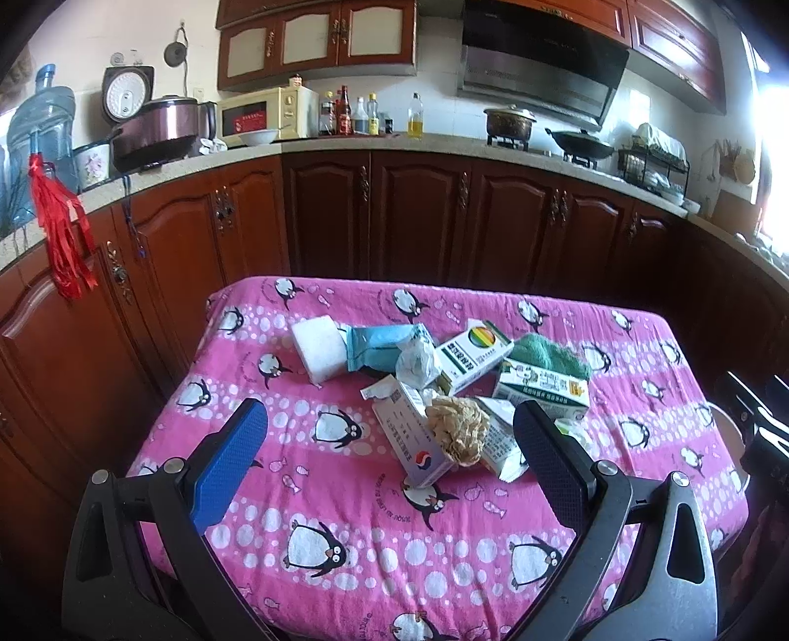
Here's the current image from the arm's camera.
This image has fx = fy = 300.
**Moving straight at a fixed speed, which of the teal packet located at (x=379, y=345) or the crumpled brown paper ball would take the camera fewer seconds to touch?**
The crumpled brown paper ball.

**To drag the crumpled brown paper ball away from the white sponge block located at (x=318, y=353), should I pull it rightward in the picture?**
Yes.

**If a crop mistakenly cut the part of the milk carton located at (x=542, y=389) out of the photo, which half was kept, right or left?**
Left.

